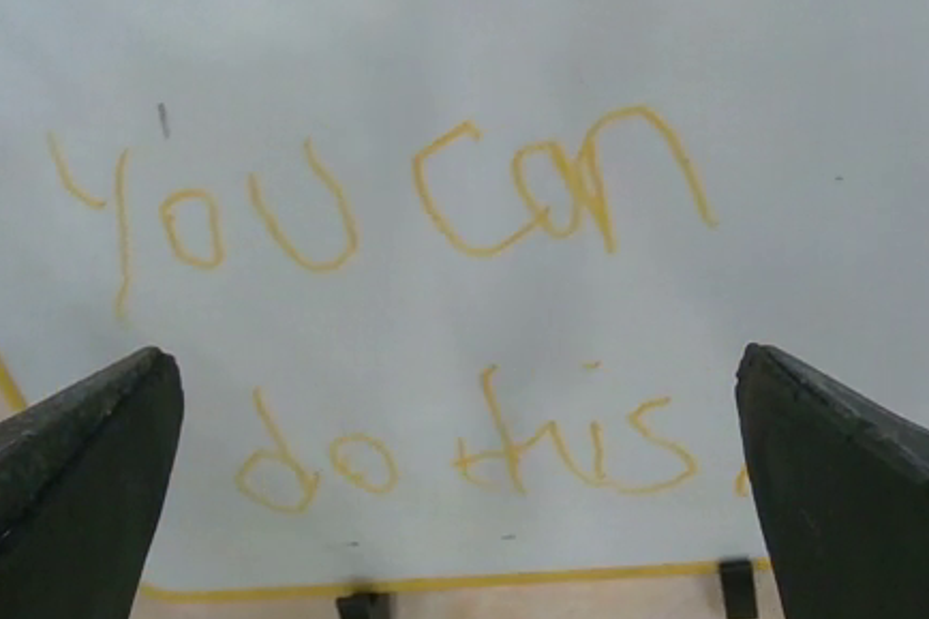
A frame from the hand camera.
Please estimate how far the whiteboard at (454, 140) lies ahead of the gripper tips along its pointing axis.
About 11.8 cm
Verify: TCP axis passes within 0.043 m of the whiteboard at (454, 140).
Nope
